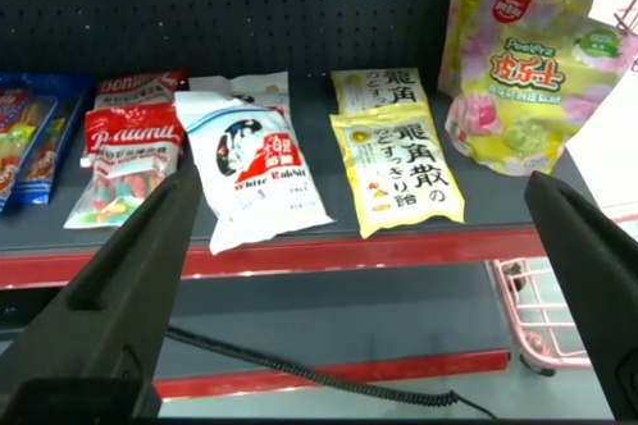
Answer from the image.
Does the yellow bag at column 400, row 150 have a width larger than 19 cm? Answer: no
Pick the nearer of the yellow bag at column 400, row 150 and the pink-green bag at column 528, row 68. Reply in plain English. Answer: Weighing the yellow bag at column 400, row 150 against the pink-green bag at column 528, row 68 for camera distance, the nearer is the pink-green bag.
What's the distance from my viewpoint to the white bag at column 251, row 156, in centimeters? Reply in plain English. Answer: In this image, the depth of the white bag at column 251, row 156 is roughly 46.7 cm.
